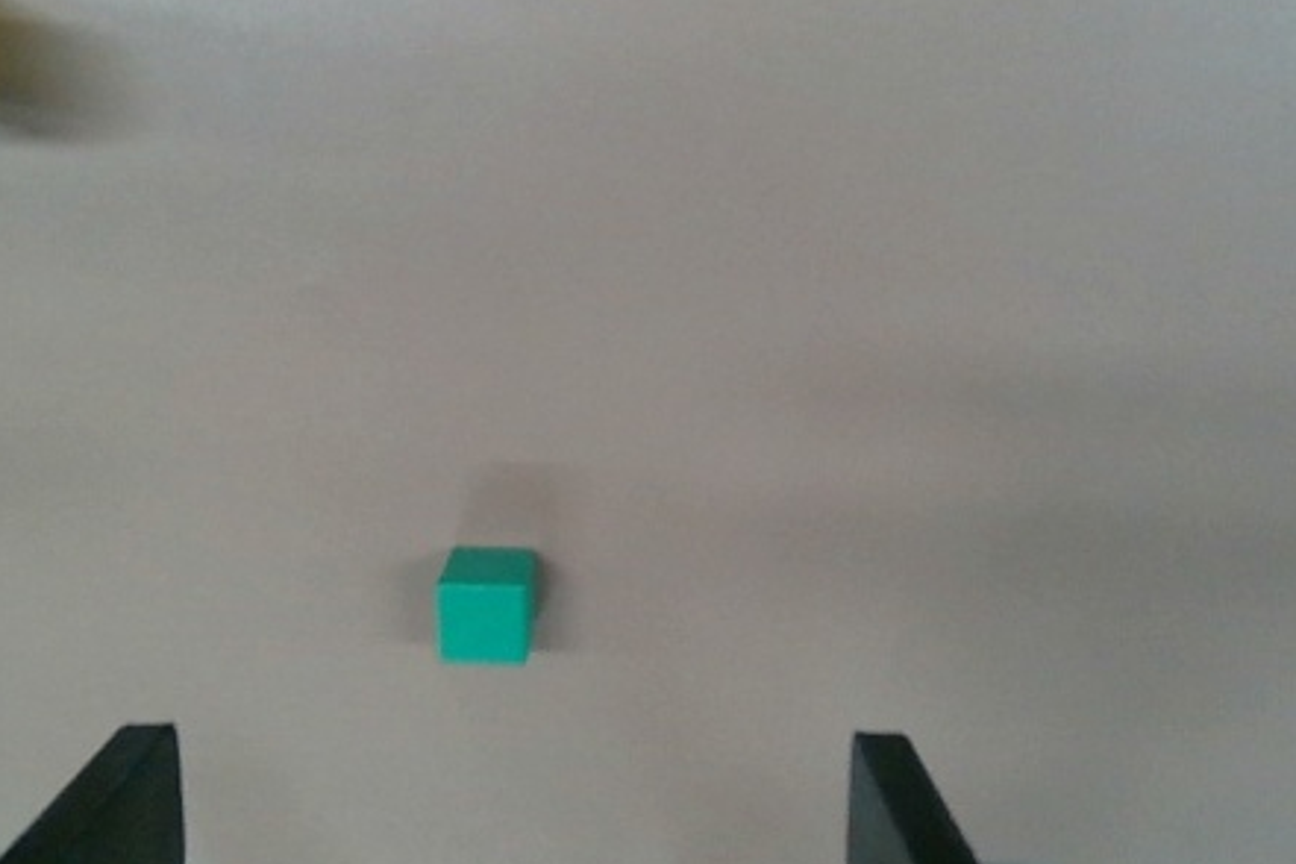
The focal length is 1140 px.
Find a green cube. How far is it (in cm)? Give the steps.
Location: (486, 609)
Opposite edges: (487, 548), (487, 662)
Apparent size = 662 − 548 = 114 px
True size ≈ 6.5 cm
Distance from the camera = focal length × true size ÷ apparent size = 1140 × 6.5 ÷ 114 = 65.0 cm
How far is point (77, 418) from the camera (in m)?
0.667
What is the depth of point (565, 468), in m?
0.659
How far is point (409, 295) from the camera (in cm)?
63.8
